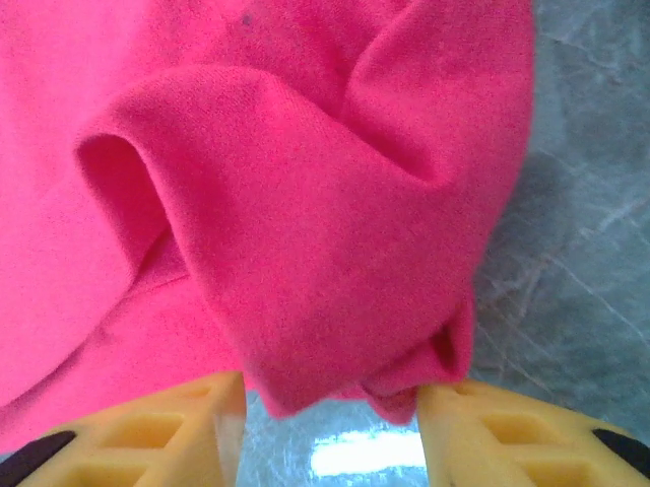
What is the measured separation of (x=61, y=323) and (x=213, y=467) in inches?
4.01

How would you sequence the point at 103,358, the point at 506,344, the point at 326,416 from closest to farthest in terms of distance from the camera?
the point at 506,344, the point at 326,416, the point at 103,358

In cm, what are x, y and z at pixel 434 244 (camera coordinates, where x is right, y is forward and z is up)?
(2.1, 7.9, -0.1)

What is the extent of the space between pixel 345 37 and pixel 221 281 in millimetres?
67

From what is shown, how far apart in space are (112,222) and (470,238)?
8.9 centimetres

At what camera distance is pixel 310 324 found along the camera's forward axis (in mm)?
78

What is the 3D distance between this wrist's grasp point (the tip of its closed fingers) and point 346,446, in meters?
0.04

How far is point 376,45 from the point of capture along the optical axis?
8.6 cm

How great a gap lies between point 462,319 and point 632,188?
0.05 metres

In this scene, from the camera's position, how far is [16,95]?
0.15 meters

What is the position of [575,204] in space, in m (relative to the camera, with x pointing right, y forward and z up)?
(0.055, 0.088, 0.008)

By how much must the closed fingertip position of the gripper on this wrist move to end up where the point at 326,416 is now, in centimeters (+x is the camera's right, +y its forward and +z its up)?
(-0.1, 2.4, -1.7)

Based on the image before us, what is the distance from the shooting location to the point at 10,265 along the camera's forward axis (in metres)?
0.14

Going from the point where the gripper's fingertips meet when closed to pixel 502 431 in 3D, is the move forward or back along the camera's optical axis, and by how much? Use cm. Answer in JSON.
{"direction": "back", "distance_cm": 2.2}

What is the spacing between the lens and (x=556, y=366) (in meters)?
0.09

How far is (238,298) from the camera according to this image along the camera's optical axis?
8.1cm

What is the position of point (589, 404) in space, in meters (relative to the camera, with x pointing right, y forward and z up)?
(0.060, 0.091, -0.038)

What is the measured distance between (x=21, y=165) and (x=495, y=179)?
171mm

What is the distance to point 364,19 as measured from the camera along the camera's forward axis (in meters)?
0.10

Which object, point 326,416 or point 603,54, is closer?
point 603,54

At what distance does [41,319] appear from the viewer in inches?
5.61

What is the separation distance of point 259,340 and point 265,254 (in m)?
0.02

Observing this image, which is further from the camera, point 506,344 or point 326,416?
point 326,416

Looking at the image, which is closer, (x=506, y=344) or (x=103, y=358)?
(x=506, y=344)

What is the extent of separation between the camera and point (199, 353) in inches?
4.91

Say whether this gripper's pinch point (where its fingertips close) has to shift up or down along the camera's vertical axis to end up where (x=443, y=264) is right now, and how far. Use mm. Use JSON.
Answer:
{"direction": "up", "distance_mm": 30}

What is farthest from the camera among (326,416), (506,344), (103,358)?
(103,358)
